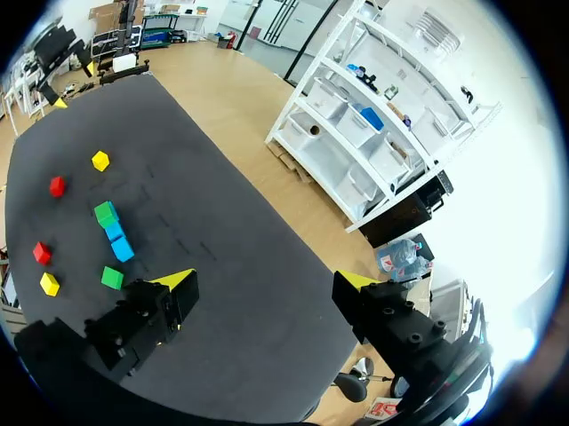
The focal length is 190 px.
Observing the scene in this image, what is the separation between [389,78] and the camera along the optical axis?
1.049 metres

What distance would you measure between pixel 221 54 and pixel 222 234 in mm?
3826

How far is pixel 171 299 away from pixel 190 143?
44.8 cm

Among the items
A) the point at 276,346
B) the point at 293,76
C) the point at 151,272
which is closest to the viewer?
the point at 151,272

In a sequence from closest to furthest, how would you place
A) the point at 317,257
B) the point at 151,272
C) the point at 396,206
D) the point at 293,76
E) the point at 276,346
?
the point at 151,272, the point at 276,346, the point at 317,257, the point at 396,206, the point at 293,76

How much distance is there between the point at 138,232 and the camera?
0.283 metres

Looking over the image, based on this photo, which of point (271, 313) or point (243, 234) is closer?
point (271, 313)

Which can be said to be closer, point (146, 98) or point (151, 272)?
point (151, 272)

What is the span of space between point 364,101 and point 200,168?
151.5cm

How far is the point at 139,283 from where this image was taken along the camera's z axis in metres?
0.071

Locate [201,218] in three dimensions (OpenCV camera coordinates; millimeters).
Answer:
(-142, 24, 356)

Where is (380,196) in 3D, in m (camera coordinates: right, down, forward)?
(0.976, -0.094, 1.500)

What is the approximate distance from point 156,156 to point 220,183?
176mm

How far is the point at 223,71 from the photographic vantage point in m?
2.197

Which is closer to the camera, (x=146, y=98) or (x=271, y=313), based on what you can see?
(x=271, y=313)

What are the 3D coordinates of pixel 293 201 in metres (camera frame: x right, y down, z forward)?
(0.165, -0.047, 1.481)

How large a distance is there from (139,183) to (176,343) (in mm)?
322

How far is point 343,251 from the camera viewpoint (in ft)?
4.729

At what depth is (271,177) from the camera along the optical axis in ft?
4.932

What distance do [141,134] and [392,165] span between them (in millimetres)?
1366

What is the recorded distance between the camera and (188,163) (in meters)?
0.403

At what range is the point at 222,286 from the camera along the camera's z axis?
0.311 m

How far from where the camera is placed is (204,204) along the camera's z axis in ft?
1.226
